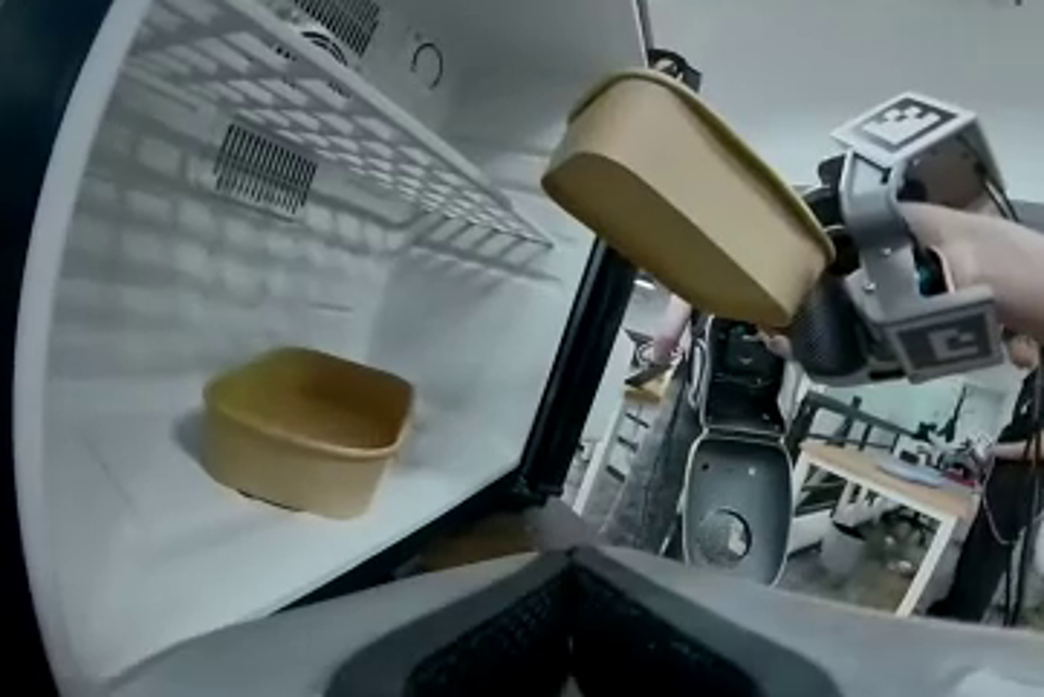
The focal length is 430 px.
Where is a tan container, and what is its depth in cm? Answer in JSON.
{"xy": [646, 169], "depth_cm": 18.5}
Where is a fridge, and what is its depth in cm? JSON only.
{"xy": [284, 62], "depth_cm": 13.2}
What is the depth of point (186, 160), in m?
0.224
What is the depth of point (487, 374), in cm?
42.8
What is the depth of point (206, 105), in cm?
22.2
